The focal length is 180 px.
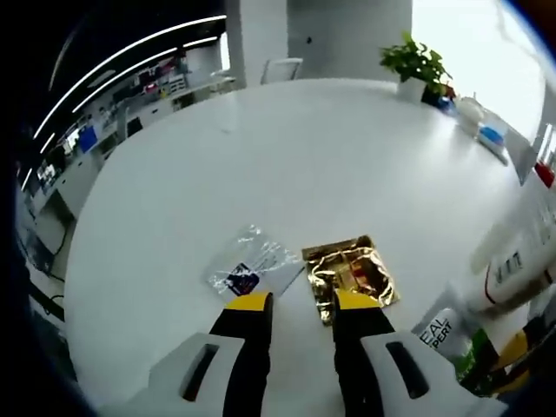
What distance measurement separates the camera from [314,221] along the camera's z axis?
167 millimetres

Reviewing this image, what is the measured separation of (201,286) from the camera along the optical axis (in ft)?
0.414

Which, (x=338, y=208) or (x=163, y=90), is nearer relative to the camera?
(x=338, y=208)

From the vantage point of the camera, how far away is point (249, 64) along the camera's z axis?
66.85 inches

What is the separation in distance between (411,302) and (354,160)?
189mm

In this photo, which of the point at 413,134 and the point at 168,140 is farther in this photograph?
the point at 168,140

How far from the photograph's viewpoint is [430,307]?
0.101m

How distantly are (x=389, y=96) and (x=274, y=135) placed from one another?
26.73 inches

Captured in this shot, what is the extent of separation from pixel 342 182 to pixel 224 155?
0.181 meters

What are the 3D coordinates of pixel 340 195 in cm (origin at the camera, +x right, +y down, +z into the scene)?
(4.7, -1.8, 18.8)

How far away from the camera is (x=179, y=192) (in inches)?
8.11

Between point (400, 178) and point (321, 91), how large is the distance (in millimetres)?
557

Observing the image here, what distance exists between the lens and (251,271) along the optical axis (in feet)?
0.446

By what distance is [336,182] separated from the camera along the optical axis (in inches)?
8.04

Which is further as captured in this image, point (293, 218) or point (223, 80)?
point (223, 80)

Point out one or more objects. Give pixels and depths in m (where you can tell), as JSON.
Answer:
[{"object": "white tube", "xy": [520, 261]}, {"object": "white table", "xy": [286, 148], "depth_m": 0.262}, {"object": "potted plant", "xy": [419, 63]}, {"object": "clear sachet", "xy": [249, 263]}, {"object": "gold sachet", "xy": [354, 272], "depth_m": 0.130}]

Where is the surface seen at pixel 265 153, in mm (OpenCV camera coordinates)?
(-44, -87, 254)

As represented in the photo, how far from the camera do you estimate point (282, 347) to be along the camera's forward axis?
0.097 meters
